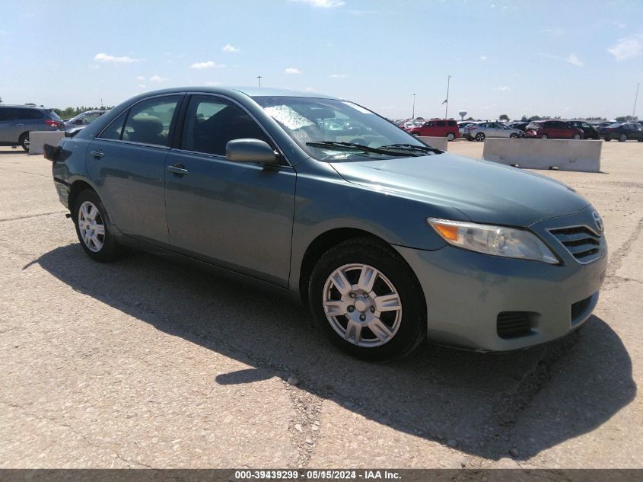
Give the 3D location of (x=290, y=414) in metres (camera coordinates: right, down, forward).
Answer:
(-0.15, 0.86, 2.53)

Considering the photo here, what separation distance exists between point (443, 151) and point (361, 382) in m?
2.09

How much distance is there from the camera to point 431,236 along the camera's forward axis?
263cm

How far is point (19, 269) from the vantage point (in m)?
4.66

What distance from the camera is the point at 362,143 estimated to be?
3627 millimetres

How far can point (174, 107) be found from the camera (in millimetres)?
4059

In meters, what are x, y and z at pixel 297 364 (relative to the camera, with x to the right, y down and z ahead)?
(-0.15, 0.74, 3.05)

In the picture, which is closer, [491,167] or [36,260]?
[491,167]

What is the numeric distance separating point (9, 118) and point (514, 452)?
20.5m

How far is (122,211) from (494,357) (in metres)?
3.16

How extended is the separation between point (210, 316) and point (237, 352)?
2.09 feet

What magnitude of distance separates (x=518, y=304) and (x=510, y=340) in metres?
0.21

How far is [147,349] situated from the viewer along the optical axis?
10.5ft

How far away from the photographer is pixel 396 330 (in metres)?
2.85

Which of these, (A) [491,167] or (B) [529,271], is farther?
(A) [491,167]

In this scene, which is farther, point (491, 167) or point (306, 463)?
point (491, 167)

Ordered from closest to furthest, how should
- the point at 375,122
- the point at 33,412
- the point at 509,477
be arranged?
the point at 509,477, the point at 33,412, the point at 375,122

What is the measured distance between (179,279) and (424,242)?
2.58 metres

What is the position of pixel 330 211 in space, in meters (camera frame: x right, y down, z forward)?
(0.05, -0.17, 2.96)

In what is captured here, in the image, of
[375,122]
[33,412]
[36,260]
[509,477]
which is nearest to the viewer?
[509,477]

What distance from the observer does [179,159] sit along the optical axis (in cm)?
381

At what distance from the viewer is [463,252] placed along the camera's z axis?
256 centimetres

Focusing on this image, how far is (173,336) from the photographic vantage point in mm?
3381
